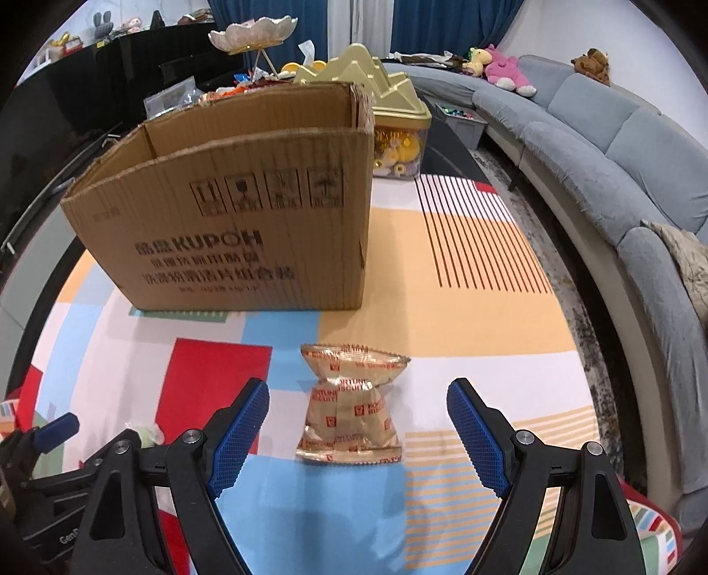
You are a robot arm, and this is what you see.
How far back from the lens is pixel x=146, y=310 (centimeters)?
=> 21.8 centimeters
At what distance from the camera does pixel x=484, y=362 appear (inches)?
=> 8.0 inches
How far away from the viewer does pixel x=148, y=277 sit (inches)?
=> 6.9 inches
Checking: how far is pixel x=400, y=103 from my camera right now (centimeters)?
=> 27.1 centimeters
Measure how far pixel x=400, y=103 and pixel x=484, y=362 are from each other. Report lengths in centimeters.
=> 31.1 centimeters
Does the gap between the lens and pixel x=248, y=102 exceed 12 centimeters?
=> Yes
